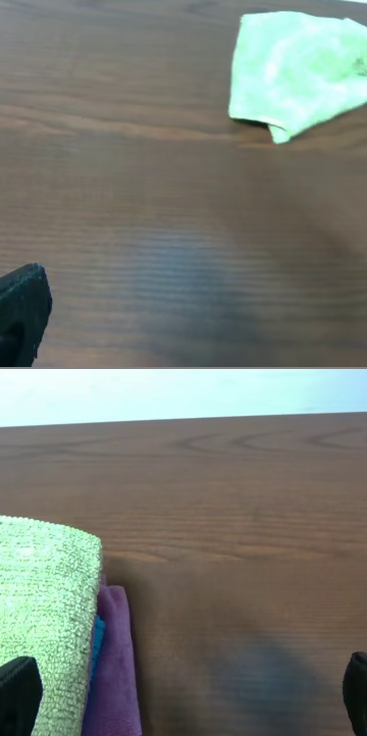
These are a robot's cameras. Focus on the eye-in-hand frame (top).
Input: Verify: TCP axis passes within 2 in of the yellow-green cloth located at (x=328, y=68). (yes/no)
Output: No
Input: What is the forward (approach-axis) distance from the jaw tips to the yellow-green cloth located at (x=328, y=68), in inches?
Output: 10.9
